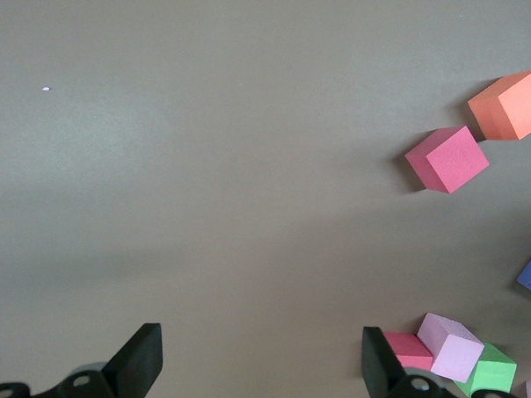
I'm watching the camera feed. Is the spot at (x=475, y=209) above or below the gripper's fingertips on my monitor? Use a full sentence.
In the camera image, the spot at (x=475, y=209) is above the gripper's fingertips.

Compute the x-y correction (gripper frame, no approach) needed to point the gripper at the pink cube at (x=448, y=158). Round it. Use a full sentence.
It's 21 cm right and 11 cm up in the gripper's frame.

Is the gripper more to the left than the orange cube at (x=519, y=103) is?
Yes.

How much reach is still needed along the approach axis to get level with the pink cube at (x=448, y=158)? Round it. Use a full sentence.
Measured along the approach axis, the fingertips are short of the pink cube at (x=448, y=158) by 26 cm.

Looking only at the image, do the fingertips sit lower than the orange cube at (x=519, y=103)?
Yes.

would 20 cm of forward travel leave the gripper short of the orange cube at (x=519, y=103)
Yes.

